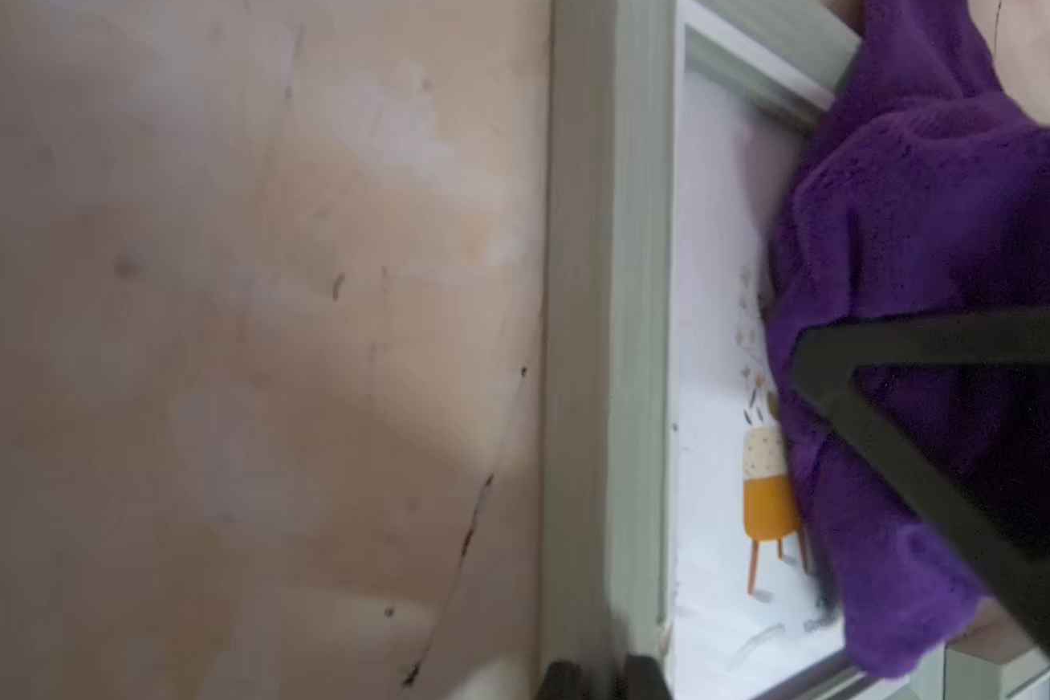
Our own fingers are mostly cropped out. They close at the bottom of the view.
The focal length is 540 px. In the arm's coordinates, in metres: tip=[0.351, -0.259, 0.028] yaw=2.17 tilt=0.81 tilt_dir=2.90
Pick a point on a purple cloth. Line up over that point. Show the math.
Purple cloth: at (950, 205)
Where the gripper would land: (594, 687)
Error right in the picture ~ 0.074 m
Error up in the picture ~ 0.087 m
Picture right, in the arm's axes = (cos(yaw), sin(yaw)) = (cos(2.17), sin(2.17)) = (-0.564, 0.826)
Picture up, in the arm's axes = (-sin(yaw), cos(yaw)) = (-0.826, -0.564)
Move = error right * picture right + error up * picture up = 0.074 * (-0.564, 0.826) + 0.087 * (-0.826, -0.564) = (-0.114, 0.012) m
Target = tip + move = (0.351, -0.259) + (-0.114, 0.012) = (0.237, -0.247) m
Length of the move = sqrt((-0.114)**2 + 0.012**2) = 0.115 m
Lined up before moving (within 0.02 m)? 0.115 >= 0.02, so no
